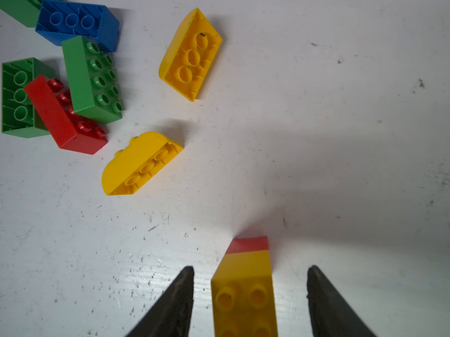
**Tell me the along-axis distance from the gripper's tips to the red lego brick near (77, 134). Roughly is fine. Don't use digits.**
Four inches.

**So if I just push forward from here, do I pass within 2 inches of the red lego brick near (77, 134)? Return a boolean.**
False

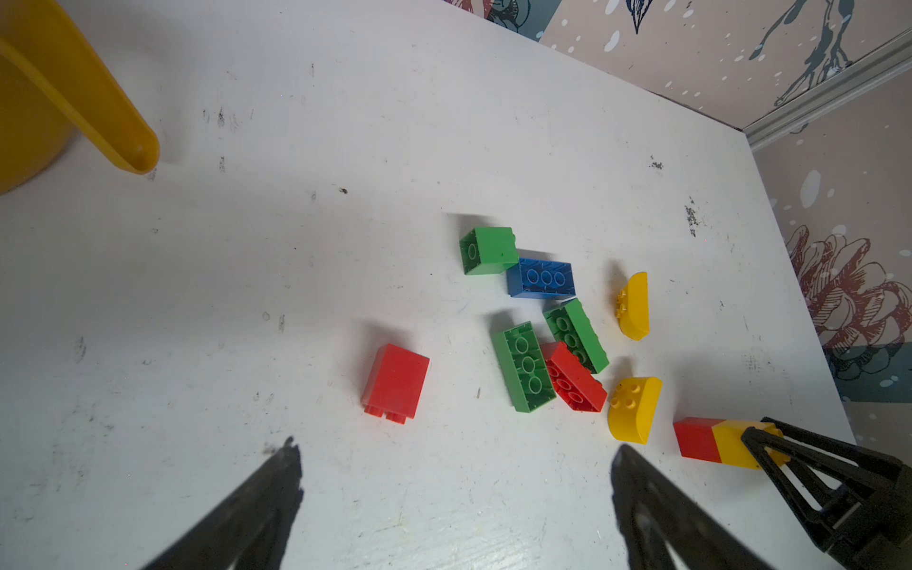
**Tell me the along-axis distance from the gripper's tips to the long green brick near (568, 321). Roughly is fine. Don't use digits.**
Seven inches.

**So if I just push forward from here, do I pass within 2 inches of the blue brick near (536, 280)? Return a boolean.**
False

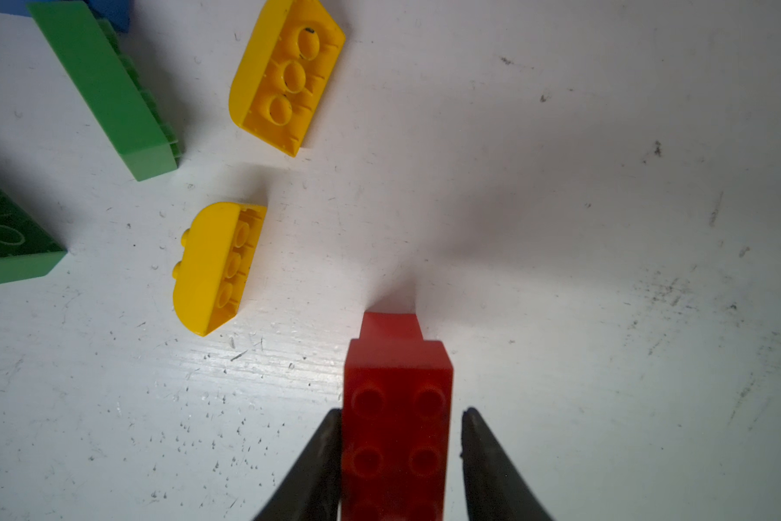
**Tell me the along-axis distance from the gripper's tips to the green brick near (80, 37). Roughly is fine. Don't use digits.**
Three inches.

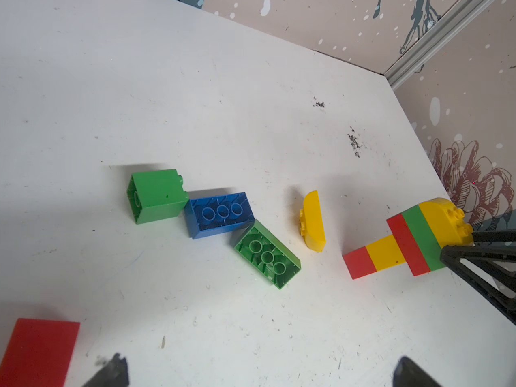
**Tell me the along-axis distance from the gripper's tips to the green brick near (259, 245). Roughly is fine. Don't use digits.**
Seven inches.

